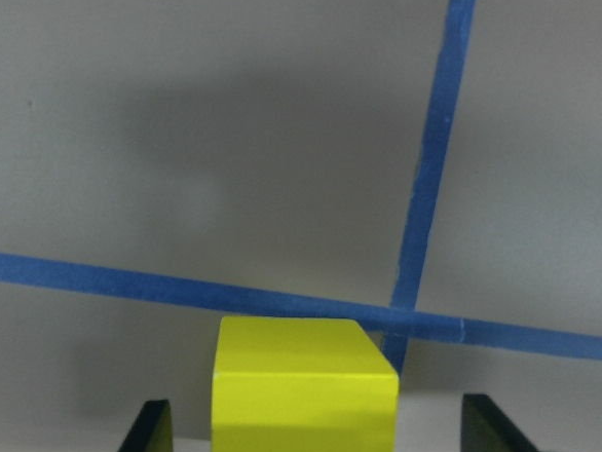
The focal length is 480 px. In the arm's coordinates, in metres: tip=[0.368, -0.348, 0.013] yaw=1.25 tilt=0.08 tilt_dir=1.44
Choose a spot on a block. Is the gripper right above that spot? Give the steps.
Block: pixel (303, 399)
Spot straight below the gripper: (313, 407)
Gap right in the picture ≈ -0.007 m
Gap up in the picture ≈ 0.020 m
Picture right, in the arm's axes = (cos(yaw), sin(yaw)) = (cos(1.25), sin(1.25)) = (0.315, 0.949)
Picture up, in the arm's axes = (-sin(yaw), cos(yaw)) = (-0.949, 0.315)
Move = gap right × picture right + gap up × picture up = -0.007 × (0.315, 0.949) + 0.020 × (-0.949, 0.315) = (-0.021, 0.000) m
Target = tip + move = (0.368, -0.348) + (-0.021, 0.000) = (0.347, -0.348) m
Distance to move = √((-0.021)² + 0.000²) = 0.021 m
Lined up (within 0.02 m)? 0.021 ≥ 0.02, so no
